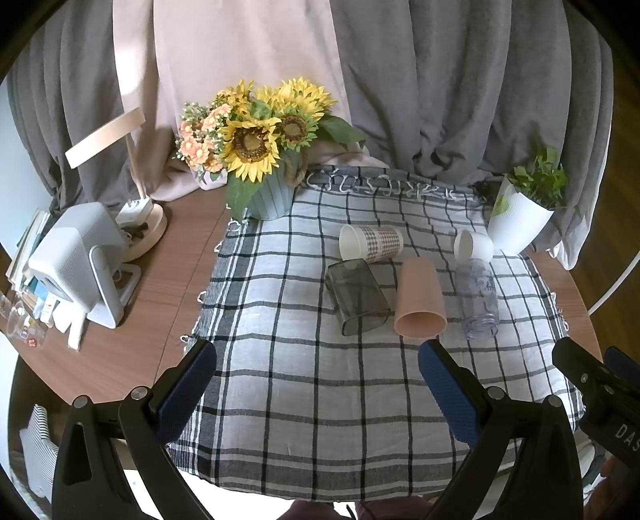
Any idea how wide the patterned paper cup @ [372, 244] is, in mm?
57 mm
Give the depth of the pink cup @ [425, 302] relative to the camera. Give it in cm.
29.4 cm
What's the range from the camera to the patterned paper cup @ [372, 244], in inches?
14.6 in
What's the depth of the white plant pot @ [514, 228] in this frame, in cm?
39.4 cm
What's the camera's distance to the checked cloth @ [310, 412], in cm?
26.7 cm
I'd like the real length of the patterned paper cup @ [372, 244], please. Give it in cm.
10.9 cm
